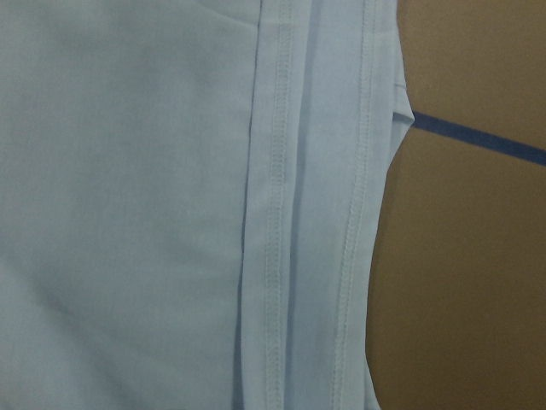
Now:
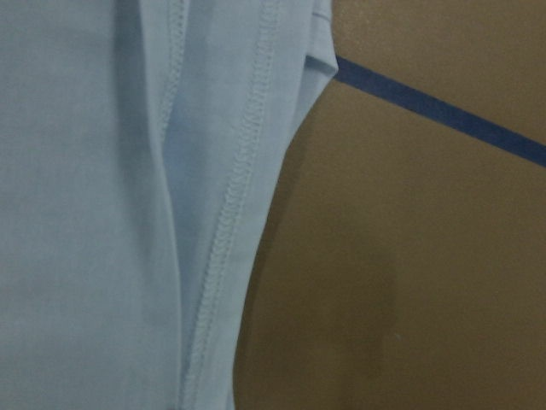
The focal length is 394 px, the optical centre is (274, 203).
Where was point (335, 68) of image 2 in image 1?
[412, 119]
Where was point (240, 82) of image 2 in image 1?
[350, 134]
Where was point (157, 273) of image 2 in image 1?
[308, 266]
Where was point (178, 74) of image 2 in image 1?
[310, 132]
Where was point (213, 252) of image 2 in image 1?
[344, 250]
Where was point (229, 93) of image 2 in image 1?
[344, 142]
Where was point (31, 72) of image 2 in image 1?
[222, 139]
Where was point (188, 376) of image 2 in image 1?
[335, 341]
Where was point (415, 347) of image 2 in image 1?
[502, 322]
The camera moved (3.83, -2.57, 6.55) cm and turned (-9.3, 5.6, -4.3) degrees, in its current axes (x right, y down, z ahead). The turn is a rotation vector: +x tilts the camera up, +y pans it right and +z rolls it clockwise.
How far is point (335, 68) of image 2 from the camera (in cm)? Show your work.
In image 1: (412, 119)
Lens distortion: small
With the camera's turn undone = (412, 119) rotated by (9.3, -5.6, 4.3) degrees = (384, 62)
Parallax in x = 384 - 335 = 49 px
Pixels from centre = 384 - 274 = 110 px
Depth = (focal length × move right - pixels from centre × move ahead) / parallax = (394 × 3.83 - 110 × 6.55) / 49 = (1509.02 - 720.5) / 49 = 788.52 / 49 = 16.1 cm
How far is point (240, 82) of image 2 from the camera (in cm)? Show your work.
In image 1: (350, 134)
Lens distortion: small
With the camera's turn undone = (350, 134) rotated by (9.3, -5.6, 4.3) degrees = (320, 72)
Parallax in x = 320 - 240 = 80 px
Pixels from centre = 320 - 274 = 46 px
Depth = (focal length × move right - pixels from centre × move ahead) / parallax = (394 × 3.83 - 46 × 6.55) / 80 = (1509.02 - 301.3) / 80 = 1207.72 / 80 = 15.1 cm
